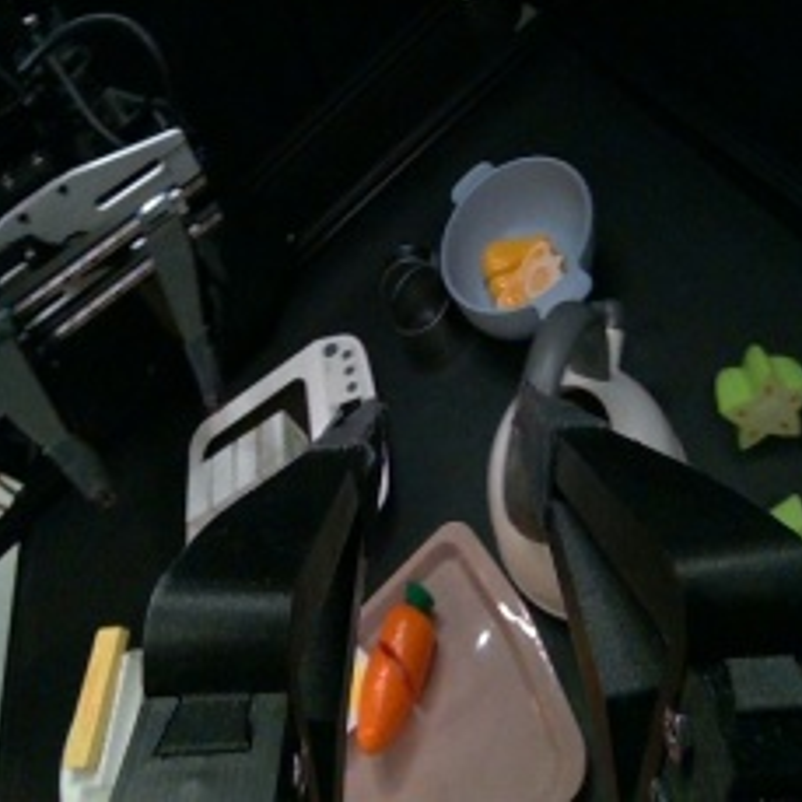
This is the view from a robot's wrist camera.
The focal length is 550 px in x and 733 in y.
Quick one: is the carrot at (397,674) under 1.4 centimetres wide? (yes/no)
no
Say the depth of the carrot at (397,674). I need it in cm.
32.6 centimetres
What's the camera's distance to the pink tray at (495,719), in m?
0.318 metres
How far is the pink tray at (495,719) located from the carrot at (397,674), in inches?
2.4 inches
